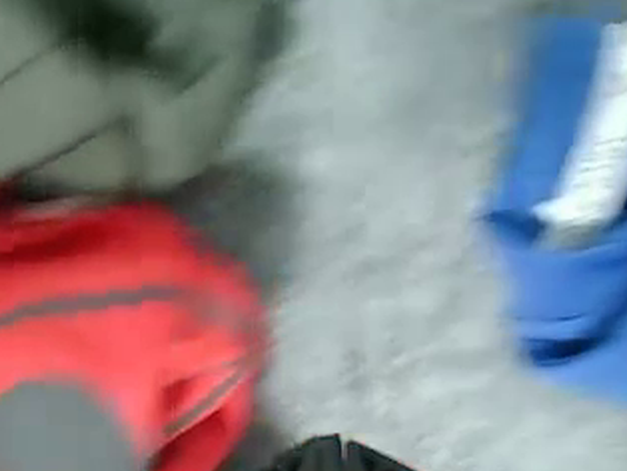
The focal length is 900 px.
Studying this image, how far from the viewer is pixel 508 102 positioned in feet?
0.70

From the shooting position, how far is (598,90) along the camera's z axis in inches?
7.40

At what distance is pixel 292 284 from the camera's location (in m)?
0.23

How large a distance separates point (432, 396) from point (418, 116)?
7.1cm

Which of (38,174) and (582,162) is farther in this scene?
(38,174)

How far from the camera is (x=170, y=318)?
0.18 meters

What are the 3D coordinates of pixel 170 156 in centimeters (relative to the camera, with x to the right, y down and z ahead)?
(-3.1, -1.7, 20.6)

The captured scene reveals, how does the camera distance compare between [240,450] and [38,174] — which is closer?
[38,174]

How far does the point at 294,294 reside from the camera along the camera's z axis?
230 millimetres

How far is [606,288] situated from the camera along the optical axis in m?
0.19

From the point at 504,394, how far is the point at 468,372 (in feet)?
0.04

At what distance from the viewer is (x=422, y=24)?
214 millimetres

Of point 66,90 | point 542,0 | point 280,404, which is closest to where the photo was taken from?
point 66,90

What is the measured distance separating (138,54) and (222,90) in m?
0.02

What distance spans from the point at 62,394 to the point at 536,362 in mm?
104

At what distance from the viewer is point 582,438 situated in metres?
0.23

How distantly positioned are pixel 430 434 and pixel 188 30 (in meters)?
0.12

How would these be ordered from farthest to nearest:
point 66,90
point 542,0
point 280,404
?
point 280,404 → point 542,0 → point 66,90

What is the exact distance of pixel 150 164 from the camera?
20.9 cm

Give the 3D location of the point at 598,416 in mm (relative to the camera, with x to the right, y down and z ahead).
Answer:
(73, 46, 224)

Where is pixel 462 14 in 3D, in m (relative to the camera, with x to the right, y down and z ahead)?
(0.035, -0.051, 0.213)

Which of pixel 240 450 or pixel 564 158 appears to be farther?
pixel 240 450

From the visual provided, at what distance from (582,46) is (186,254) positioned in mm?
94
